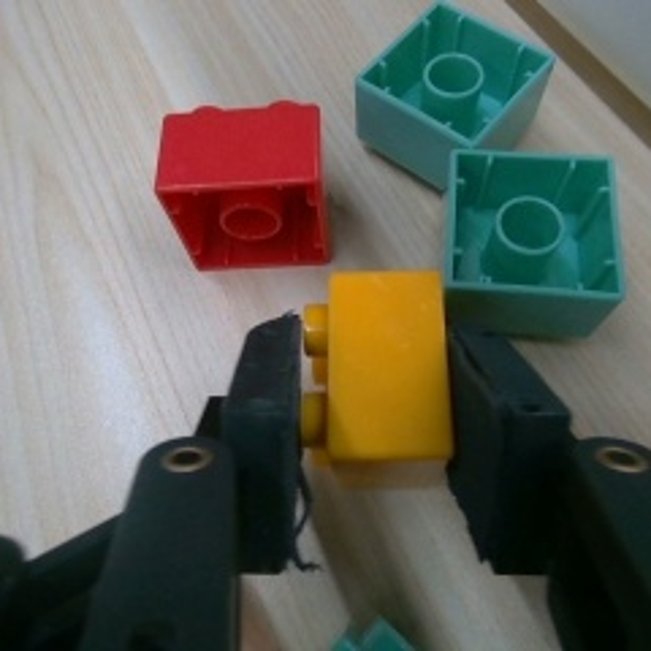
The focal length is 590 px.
Input: hey, quick one: which side does the teal block at (448, 90) need to scoot toward to be centred horizontally in the picture?
Output: left
Input: Where is the teal block at (448, 90) relative to the red block at (237, 166) in the image, left or right?
Output: right
Input: Is the red block at (237, 166) narrow enough to fit in a gripper that opens to 1 cm? True or false?
Output: false
